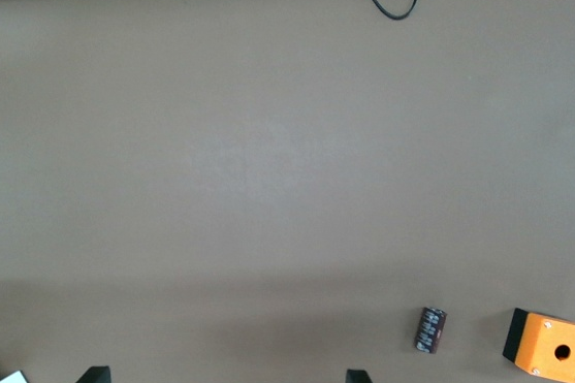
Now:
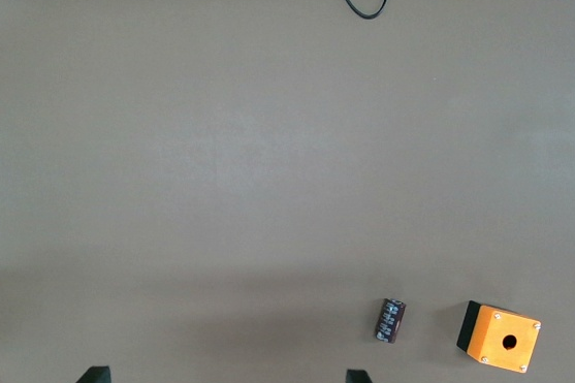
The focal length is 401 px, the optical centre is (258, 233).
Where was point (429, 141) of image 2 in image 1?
[467, 143]
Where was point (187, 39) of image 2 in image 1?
[214, 51]
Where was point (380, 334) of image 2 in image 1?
[420, 345]
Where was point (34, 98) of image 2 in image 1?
[68, 116]
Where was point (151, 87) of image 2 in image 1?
[180, 100]
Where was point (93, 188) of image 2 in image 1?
[126, 202]
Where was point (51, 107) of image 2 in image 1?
[84, 124]
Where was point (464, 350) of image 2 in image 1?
[511, 361]
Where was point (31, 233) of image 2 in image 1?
[67, 248]
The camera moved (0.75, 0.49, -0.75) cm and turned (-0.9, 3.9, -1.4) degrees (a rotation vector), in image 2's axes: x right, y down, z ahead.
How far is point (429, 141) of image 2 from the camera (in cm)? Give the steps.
In image 1: (467, 143)
Lens distortion: small
Corrected for the turn = (467, 143) rotated by (0.9, -3.9, 1.4) degrees = (436, 144)
Disparity in x = 436 - 429 = 7 px, too small to triangulate
Depth by eye ≈ 59.9 cm
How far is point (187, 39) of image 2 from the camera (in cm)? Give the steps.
In image 1: (214, 51)
Lens distortion: small
Corrected for the turn = (214, 51) rotated by (0.9, -3.9, 1.4) degrees = (190, 40)
Disparity in x = 190 - 187 = 3 px, too small to triangulate
Depth by eye ≈ 58.3 cm
